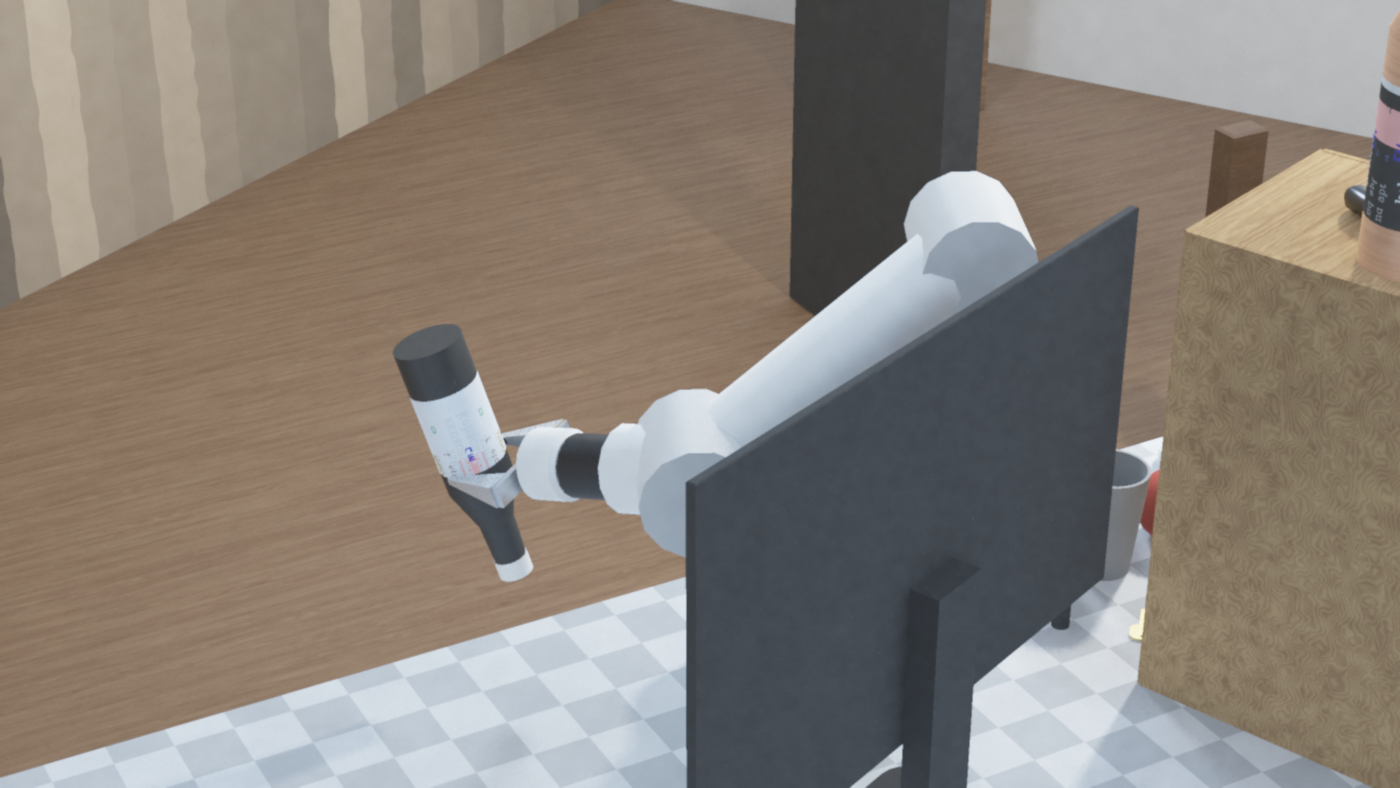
depth from camera for the bottle at 461,433
Answer in meters. Number only.
1.96
What's the depth to the point at 286,482 in meters? Number only.
3.87
distance from camera to the point at 952,450 in meters? Number only.
1.68
Distance of the point at 740,219 from the lens in meters? Number only.
4.82
i need the depth for the point at 886,344
Answer in meters. Number only.
1.88
quick q: the point at 1280,710 under 0.8 m from the cam?
No.
For this image, determine the depth of the point at 1354,759. Answer in meters. Number only.
1.94
